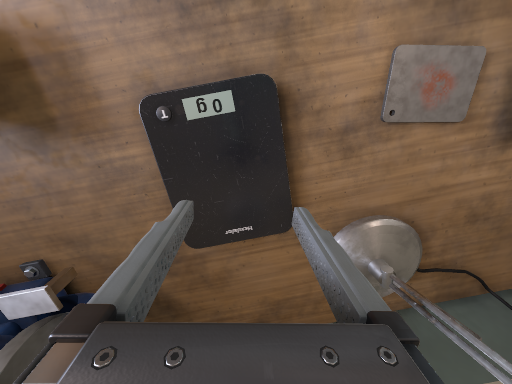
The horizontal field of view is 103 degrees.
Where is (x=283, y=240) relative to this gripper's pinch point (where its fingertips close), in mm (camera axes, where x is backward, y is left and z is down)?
(-172, -55, 63)

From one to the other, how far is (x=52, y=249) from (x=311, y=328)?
42.7cm

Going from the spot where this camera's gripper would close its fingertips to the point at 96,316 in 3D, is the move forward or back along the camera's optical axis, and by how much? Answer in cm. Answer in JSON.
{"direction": "back", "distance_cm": 10.5}

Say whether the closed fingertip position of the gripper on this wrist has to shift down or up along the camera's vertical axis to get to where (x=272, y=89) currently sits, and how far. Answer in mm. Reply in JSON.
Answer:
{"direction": "up", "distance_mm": 141}

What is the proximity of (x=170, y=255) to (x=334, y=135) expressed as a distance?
0.26 meters

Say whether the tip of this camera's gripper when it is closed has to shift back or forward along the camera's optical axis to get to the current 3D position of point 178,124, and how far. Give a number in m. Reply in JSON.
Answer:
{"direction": "forward", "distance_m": 0.085}

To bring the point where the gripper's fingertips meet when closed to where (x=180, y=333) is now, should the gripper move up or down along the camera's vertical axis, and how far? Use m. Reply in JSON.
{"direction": "down", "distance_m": 0.019}

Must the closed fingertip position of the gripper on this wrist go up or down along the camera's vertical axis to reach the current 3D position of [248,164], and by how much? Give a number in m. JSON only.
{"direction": "up", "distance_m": 0.054}

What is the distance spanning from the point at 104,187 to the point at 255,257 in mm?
252

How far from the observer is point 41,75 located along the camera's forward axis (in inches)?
9.50

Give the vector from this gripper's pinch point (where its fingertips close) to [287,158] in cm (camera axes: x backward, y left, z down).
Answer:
(-12.6, -5.5, -6.5)

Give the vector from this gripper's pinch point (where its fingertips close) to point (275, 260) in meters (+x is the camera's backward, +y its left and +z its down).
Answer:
(-0.185, -0.043, 0.101)

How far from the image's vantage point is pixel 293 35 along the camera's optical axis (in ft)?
0.80

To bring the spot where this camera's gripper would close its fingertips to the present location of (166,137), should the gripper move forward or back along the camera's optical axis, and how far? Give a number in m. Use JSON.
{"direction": "forward", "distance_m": 0.089}

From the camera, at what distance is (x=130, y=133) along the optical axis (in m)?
0.27

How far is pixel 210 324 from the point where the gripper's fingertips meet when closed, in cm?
11.4

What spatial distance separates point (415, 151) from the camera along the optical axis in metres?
0.30

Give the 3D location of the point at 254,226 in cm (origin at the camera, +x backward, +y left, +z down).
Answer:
(-30.7, 0.2, 5.2)

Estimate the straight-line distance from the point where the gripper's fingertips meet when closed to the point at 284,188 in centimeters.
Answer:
13.4

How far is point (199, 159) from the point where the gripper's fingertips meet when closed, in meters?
0.13
